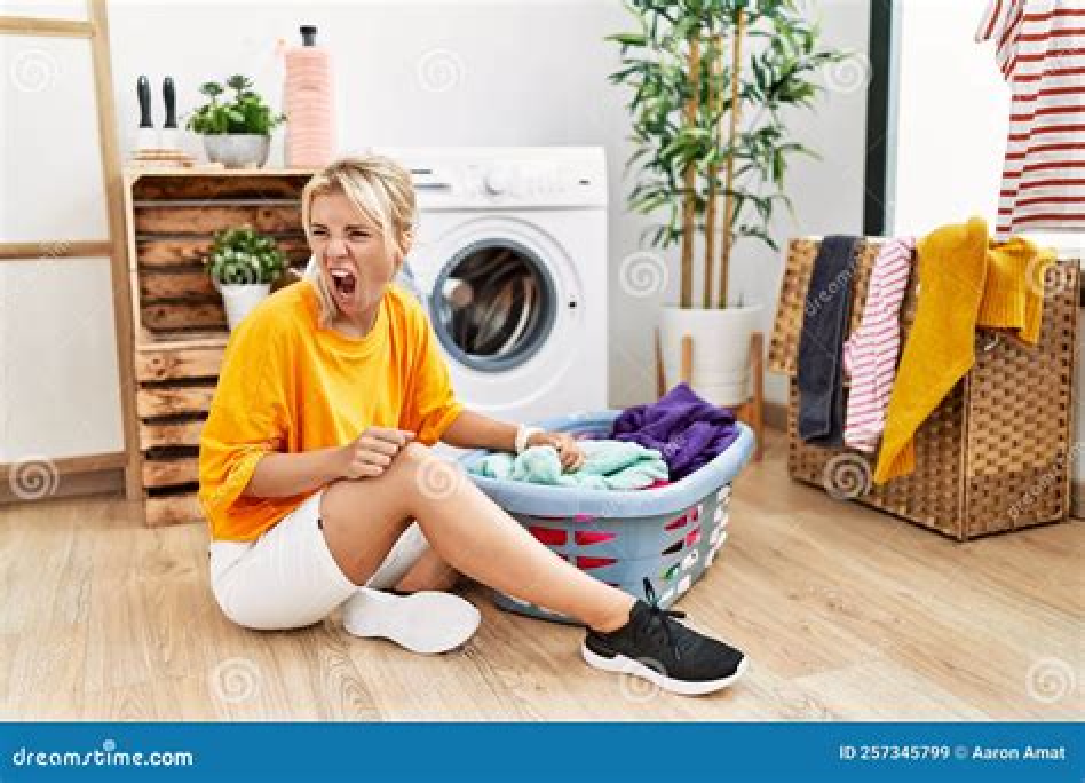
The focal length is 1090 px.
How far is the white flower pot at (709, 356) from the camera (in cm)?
289.8
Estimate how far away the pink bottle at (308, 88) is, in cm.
269.1
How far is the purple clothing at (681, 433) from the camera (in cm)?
216.0
